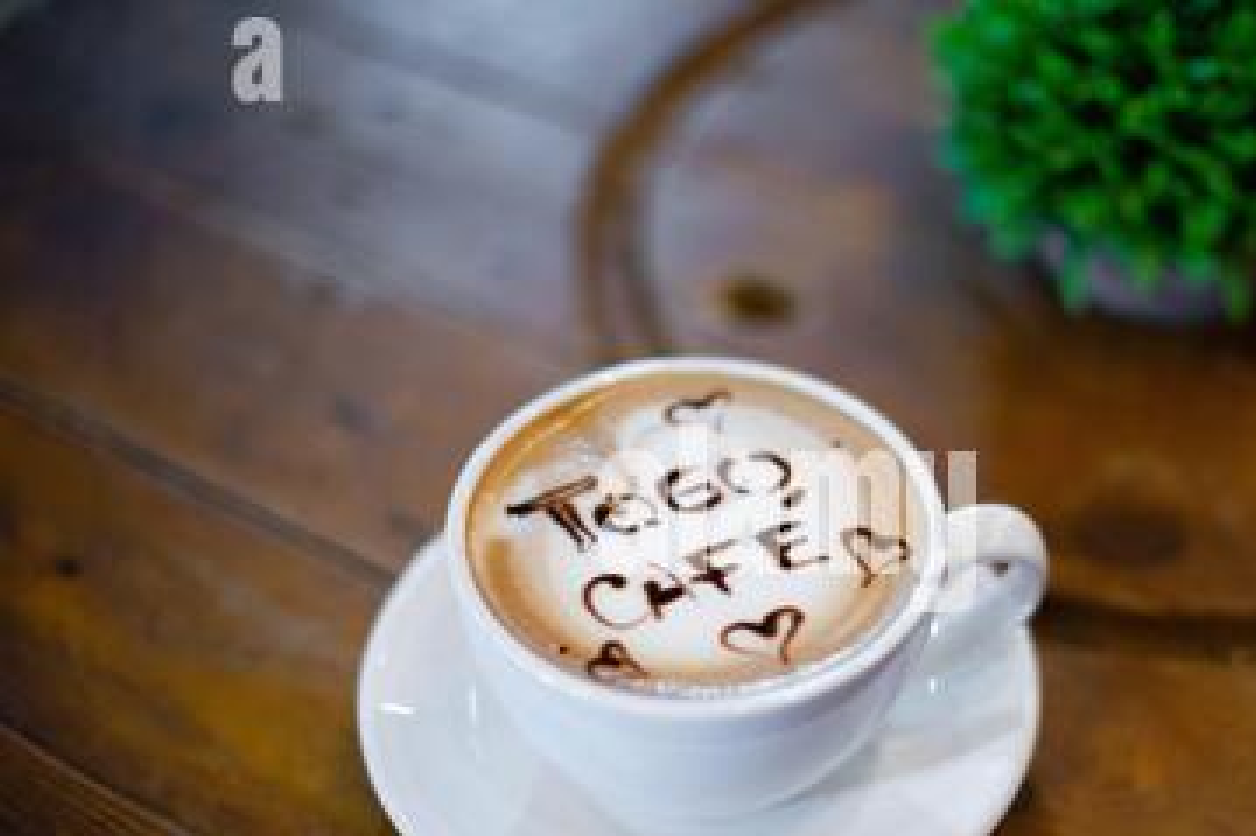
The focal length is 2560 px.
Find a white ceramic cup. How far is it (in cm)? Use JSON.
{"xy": [767, 715], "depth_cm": 50.8}
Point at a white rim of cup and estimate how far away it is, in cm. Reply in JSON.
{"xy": [743, 694], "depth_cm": 51.0}
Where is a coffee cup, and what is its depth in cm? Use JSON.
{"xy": [718, 582], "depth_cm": 53.2}
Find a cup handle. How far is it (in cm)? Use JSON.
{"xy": [984, 582], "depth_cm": 55.8}
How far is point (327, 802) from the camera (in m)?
0.557
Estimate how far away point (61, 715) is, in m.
0.569
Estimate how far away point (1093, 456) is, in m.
0.638
